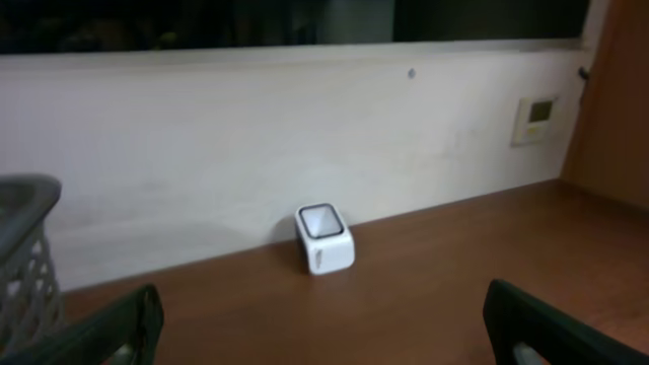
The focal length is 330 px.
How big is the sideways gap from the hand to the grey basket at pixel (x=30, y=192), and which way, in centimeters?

Left 28.5 cm

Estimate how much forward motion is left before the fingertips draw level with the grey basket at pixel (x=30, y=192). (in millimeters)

207 mm

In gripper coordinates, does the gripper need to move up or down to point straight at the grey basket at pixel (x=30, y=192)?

Down

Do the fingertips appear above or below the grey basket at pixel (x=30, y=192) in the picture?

Below

